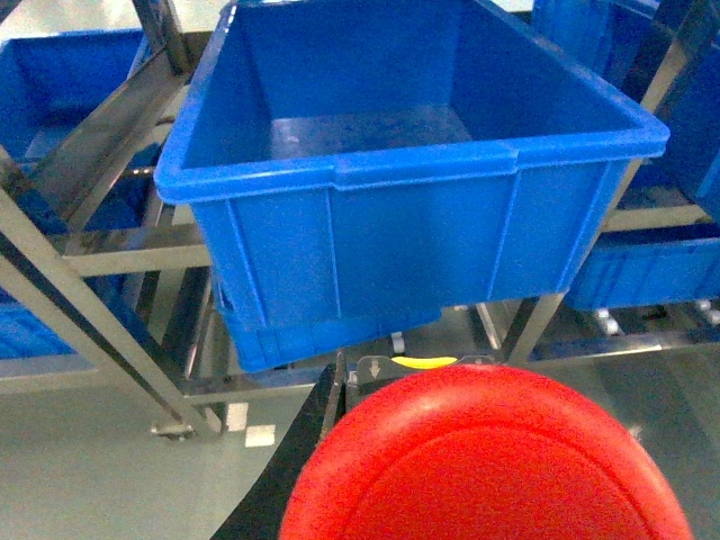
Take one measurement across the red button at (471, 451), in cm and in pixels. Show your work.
Actual size ≈ 4.7 cm
Endpoints: (314, 451), (646, 451)
Size in the image = 646 - 314 = 332 px
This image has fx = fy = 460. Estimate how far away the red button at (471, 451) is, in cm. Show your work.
Distance = focal length · actual size / size in the image = 460 · 4.7 / 332 = 6.5 cm
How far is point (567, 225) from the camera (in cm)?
36.8
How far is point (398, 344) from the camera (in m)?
0.949
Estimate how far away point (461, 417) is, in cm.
6.3
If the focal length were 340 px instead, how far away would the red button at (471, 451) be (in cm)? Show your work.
Distance = focal length · actual size / size in the image = 340 · 4.7 / 332 = 4.8 cm
